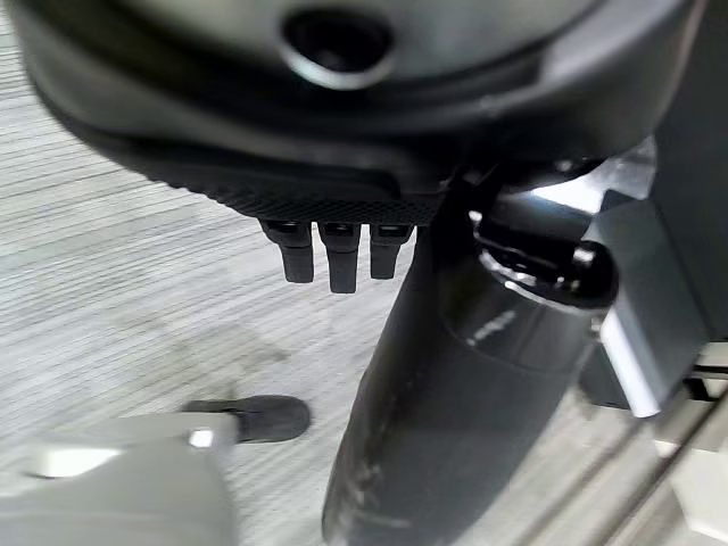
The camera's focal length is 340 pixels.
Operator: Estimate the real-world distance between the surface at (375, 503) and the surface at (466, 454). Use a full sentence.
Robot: The surface at (375, 503) and the surface at (466, 454) sit about 1.1 inches from each other.
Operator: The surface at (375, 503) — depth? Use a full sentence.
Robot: The range from the camera to the surface at (375, 503) is 3.1 inches.
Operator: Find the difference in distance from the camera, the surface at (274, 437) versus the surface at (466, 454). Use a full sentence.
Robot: The depth offset of the surface at (274, 437) relative to the surface at (466, 454) is 18.5 inches.
